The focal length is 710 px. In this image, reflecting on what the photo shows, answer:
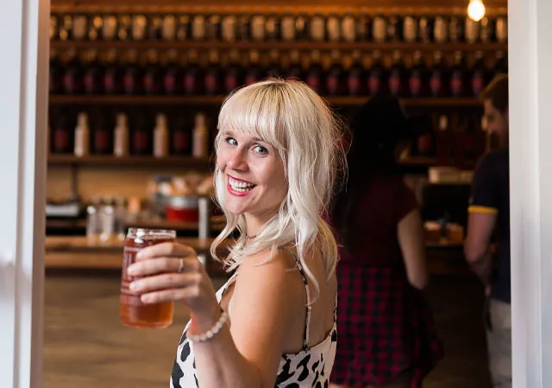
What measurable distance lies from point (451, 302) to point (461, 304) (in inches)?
1.7

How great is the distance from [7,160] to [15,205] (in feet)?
0.33

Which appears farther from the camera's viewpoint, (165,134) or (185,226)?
(165,134)

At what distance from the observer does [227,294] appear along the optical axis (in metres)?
1.31

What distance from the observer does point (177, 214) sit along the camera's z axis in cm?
412

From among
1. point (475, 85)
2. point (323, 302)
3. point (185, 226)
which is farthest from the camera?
point (475, 85)

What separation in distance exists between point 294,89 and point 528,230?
62 centimetres

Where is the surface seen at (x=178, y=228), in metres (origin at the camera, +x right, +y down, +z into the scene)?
(-0.56, 0.20, 4.04)

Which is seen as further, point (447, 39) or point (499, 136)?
point (447, 39)

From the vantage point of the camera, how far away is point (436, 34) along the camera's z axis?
5.05m

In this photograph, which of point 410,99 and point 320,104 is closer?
point 320,104

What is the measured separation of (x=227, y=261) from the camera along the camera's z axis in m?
1.59

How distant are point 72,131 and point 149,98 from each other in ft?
2.33

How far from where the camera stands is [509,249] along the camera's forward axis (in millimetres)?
2455

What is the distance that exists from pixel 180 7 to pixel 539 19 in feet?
13.4

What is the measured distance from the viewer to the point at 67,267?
3.26 metres

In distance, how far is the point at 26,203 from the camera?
5.13 feet

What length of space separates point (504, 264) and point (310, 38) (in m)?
3.01

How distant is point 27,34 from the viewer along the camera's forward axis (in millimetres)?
1576

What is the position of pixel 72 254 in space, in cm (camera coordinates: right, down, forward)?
(-102, 30, 354)

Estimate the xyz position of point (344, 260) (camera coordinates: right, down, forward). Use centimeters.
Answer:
(24, 23, 243)

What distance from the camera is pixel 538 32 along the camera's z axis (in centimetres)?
155

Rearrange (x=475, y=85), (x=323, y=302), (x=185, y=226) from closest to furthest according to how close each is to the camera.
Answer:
(x=323, y=302)
(x=185, y=226)
(x=475, y=85)
